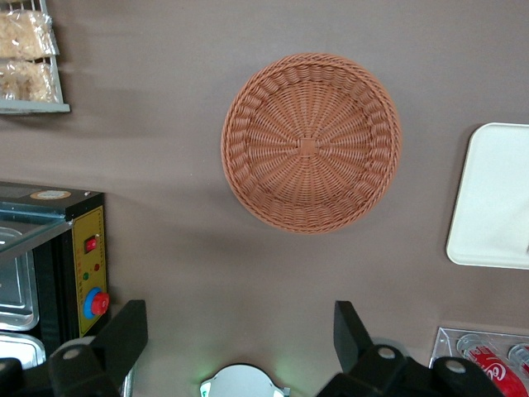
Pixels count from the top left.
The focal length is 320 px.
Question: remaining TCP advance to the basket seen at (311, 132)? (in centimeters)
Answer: About 42.5 centimeters, forward only.

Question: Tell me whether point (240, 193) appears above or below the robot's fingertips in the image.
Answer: In the image, point (240, 193) is above the robot's fingertips.

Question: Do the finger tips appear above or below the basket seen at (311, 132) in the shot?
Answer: In the shot, the finger tips are below the basket seen at (311, 132).

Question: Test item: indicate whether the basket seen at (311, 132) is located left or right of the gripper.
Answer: My answer: right.

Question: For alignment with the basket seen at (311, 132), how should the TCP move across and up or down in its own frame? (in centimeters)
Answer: You'd move 9.3 centimeters to the right and 10.7 centimeters up.

